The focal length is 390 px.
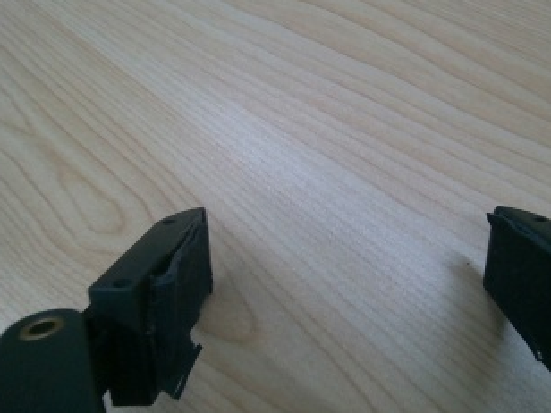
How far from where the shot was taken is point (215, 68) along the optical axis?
147 millimetres

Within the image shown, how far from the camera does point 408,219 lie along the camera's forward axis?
10.9 cm

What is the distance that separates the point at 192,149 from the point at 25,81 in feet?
0.240

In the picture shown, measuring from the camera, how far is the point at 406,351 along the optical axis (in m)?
0.092

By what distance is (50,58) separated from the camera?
0.512ft

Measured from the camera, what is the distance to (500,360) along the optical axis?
3.48 inches

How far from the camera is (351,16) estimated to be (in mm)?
157

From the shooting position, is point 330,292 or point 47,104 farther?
point 47,104

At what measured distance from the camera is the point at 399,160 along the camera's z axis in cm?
11.9

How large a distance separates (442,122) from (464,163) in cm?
1.7

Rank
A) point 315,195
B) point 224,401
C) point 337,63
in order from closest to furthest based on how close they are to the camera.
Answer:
point 224,401 → point 315,195 → point 337,63

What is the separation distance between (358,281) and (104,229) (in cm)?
7.3

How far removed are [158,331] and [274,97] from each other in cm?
9.4

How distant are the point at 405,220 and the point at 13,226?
0.113 m

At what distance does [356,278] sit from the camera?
0.335 feet

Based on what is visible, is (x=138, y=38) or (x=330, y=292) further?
(x=138, y=38)

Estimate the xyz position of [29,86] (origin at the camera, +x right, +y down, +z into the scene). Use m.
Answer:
(-0.088, -0.043, 0.149)

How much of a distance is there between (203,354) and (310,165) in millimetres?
62

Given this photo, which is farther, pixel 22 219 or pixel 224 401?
pixel 22 219

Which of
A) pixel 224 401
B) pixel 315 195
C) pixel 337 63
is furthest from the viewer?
pixel 337 63

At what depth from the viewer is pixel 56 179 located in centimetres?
12.7

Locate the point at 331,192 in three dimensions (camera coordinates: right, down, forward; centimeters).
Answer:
(1.7, -0.4, 11.6)

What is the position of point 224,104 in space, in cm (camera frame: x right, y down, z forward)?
(-1.7, -3.5, 13.7)
